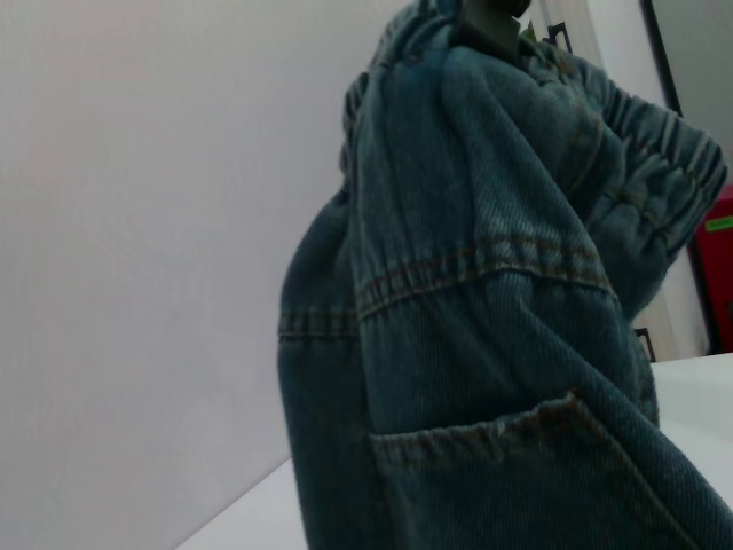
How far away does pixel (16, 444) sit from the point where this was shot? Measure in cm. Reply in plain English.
The distance from the camera to pixel (16, 444) is 44.5 cm.
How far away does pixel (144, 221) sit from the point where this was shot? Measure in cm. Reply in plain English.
The distance from the camera to pixel (144, 221) is 55.3 cm.
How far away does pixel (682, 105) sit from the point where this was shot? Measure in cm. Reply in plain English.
The distance from the camera to pixel (682, 105) is 282.1 cm.
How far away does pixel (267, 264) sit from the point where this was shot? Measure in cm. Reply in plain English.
The distance from the camera to pixel (267, 264) is 65.7 cm.
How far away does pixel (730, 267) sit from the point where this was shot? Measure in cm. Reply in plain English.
The distance from the camera to pixel (730, 267) is 217.6 cm.
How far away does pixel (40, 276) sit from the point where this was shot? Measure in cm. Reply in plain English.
The distance from the camera to pixel (40, 276) is 47.6 cm.
